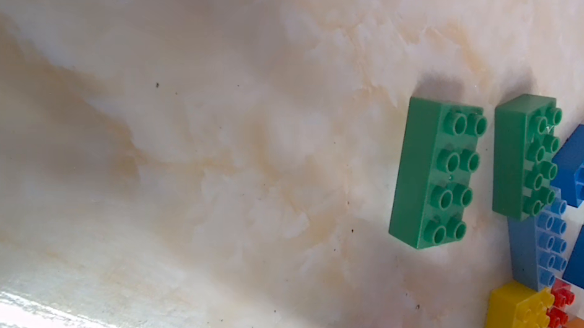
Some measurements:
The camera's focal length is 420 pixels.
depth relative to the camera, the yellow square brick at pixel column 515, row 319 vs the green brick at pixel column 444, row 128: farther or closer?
Farther
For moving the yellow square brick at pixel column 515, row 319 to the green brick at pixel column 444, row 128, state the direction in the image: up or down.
Up
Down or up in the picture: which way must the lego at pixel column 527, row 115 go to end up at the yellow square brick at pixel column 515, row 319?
Down
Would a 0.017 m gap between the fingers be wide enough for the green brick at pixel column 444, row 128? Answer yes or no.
No
